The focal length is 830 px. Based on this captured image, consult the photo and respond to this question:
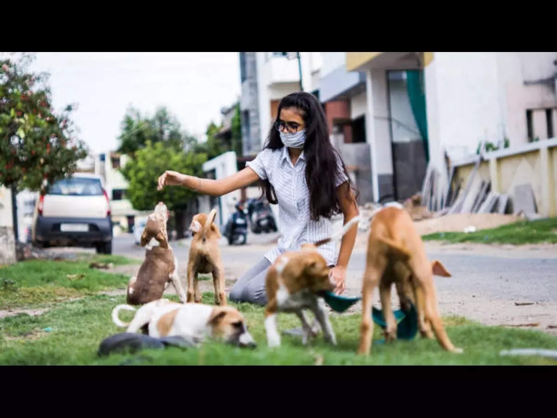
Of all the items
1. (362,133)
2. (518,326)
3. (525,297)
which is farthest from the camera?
(362,133)

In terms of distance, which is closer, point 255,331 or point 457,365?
point 457,365

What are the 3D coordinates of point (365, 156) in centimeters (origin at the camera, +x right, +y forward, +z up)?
(305, 2942, 184)

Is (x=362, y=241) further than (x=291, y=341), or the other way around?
(x=362, y=241)

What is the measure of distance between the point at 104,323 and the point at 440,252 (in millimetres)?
9359

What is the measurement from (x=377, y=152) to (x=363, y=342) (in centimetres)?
2458

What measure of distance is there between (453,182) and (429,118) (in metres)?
2.61

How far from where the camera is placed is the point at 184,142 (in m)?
47.8

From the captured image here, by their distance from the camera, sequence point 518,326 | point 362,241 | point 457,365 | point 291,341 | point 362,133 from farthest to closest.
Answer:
point 362,133 → point 362,241 → point 518,326 → point 291,341 → point 457,365

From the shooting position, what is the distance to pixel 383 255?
355 centimetres

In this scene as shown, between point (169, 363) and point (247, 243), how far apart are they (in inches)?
829

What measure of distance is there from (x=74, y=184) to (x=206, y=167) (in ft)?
73.9

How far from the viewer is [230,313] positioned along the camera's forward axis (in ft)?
12.5

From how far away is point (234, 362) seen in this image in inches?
127

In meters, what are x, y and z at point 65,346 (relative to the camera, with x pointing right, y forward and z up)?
(-1.15, 4.52, -0.74)

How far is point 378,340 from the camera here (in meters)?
4.00

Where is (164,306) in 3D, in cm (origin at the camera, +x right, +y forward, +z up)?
(-58, 425, -50)

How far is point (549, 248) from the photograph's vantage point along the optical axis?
1274 cm

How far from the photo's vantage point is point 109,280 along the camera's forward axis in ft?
33.1

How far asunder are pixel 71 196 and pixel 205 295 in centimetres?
1047

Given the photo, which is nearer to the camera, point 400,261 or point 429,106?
point 400,261

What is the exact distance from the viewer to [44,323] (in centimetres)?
593

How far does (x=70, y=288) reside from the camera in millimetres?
9141
